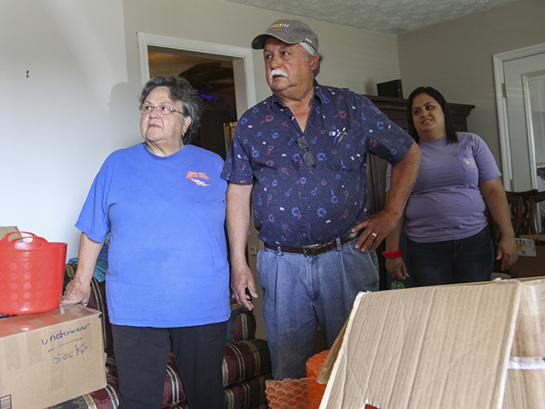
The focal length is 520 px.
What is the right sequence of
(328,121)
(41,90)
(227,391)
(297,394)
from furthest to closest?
(41,90), (227,391), (328,121), (297,394)

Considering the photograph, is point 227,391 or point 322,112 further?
point 227,391

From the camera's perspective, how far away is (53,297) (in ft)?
6.00

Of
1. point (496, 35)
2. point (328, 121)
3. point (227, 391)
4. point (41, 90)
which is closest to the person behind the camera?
point (328, 121)

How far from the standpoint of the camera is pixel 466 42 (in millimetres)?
4602

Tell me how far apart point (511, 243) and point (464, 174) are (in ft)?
1.21

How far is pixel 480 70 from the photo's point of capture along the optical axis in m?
4.56

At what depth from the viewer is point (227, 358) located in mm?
2286

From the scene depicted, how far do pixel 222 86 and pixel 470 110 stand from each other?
2668mm

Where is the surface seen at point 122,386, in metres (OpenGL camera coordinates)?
(-0.46, -0.55, -1.58)

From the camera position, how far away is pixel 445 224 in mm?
2383

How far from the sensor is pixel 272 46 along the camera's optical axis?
5.49 feet

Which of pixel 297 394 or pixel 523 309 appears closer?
pixel 523 309

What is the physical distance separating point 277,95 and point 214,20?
2297 millimetres

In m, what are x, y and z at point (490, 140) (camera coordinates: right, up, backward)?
(1.87, 0.55, -4.55)

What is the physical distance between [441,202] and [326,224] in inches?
40.5

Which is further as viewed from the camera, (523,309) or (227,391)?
(227,391)

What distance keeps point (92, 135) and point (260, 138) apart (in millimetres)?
1744

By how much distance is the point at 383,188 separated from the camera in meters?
4.06

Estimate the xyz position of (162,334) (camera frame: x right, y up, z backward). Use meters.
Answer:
(-0.34, -0.40, -1.60)

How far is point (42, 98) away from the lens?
287cm

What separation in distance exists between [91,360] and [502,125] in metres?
3.84

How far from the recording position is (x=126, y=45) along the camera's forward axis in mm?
3252
